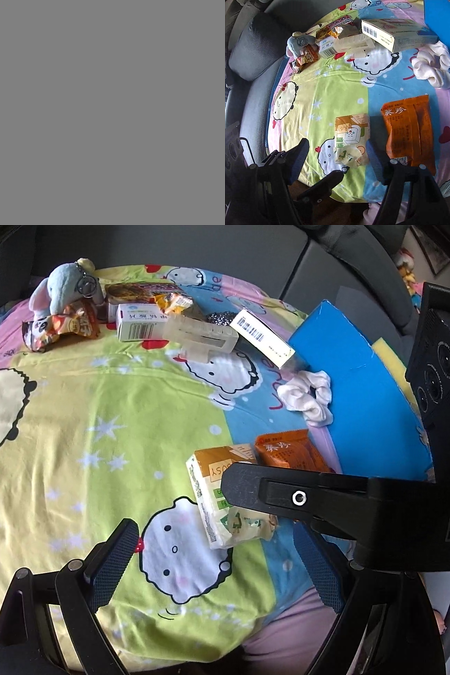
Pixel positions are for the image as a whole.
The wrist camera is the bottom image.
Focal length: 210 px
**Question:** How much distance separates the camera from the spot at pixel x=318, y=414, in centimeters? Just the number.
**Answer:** 23.5

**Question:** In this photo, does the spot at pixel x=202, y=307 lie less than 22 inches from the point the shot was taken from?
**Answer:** yes

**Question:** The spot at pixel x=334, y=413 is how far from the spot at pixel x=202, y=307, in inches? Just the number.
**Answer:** 11.8

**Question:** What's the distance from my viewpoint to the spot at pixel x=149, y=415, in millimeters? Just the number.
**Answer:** 179

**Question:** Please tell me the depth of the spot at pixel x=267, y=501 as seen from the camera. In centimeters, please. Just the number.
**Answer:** 8.1

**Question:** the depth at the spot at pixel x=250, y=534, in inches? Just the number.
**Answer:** 5.3

